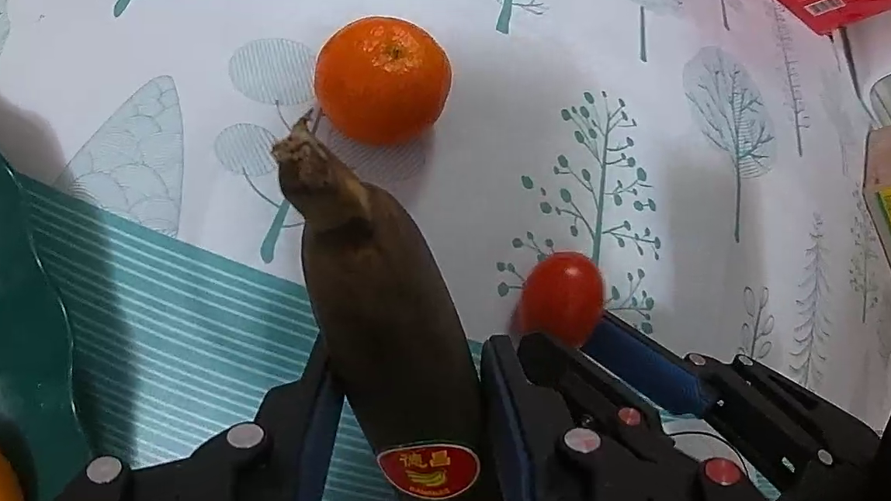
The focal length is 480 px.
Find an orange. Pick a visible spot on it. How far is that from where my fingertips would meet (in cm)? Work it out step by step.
Where the fingertips would meet: at (405, 353), depth ≈ 13.1 cm
Orange: at (380, 75), depth ≈ 14.3 cm
Ahead = object depth - fingertip depth = 14.3 - 13.1 = 1.2 cm
Right of the fingertips ≈ -0.8 cm
Down from the fingertips ≈ -8.2 cm
Straight-line distance = sqrt(ahead^2 + right^2 + down^2) = sqrt(1.2^2 + (-0.8)^2 + (-8.2)^2) = 8.3 cm
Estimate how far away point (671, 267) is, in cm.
20.2
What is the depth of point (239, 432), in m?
0.078
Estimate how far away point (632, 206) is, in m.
0.201
